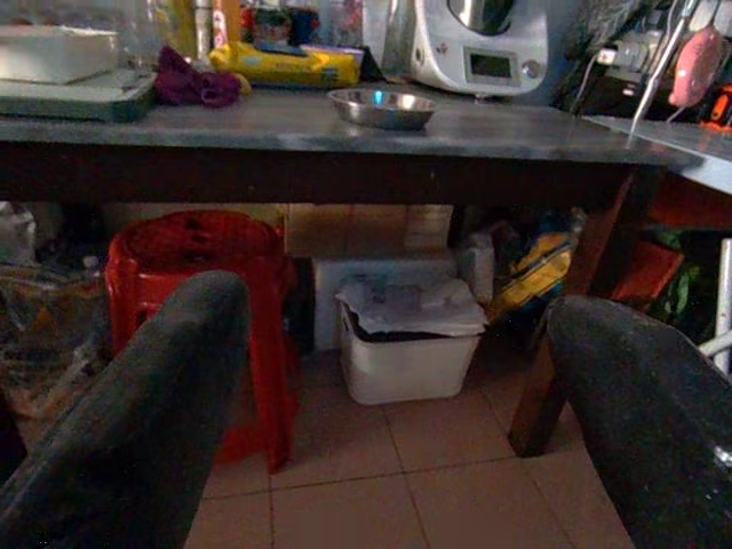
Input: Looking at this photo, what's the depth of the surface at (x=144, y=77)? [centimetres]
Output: 68 centimeters
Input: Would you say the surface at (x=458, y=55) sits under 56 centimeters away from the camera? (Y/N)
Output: N
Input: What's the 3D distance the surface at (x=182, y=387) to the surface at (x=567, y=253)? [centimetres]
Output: 106 centimeters
